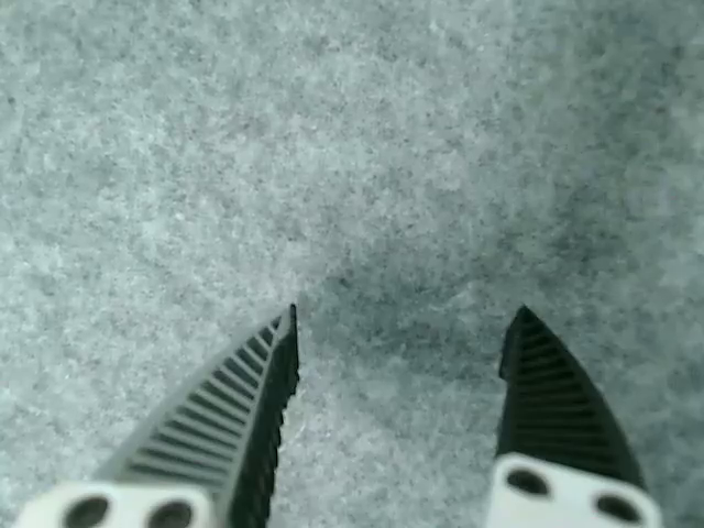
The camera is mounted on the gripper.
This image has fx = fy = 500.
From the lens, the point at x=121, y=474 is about 77 millimetres away.
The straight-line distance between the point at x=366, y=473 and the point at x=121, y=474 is 80 millimetres.
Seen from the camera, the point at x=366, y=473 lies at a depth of 141 millimetres.
